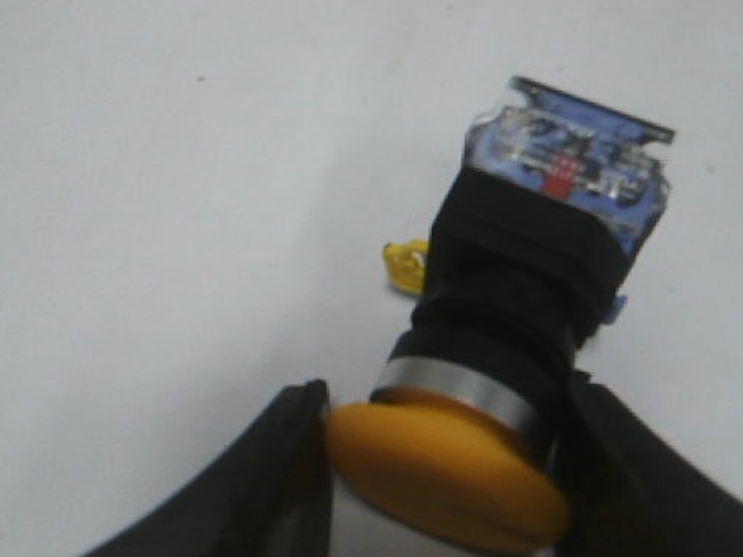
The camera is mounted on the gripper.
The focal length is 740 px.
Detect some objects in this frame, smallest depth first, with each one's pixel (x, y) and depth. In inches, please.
1. yellow plastic object: [447, 470], 3.9 in
2. clear blue plastic object: [597, 160], 5.1 in
3. yellow plastic object: [405, 264], 5.6 in

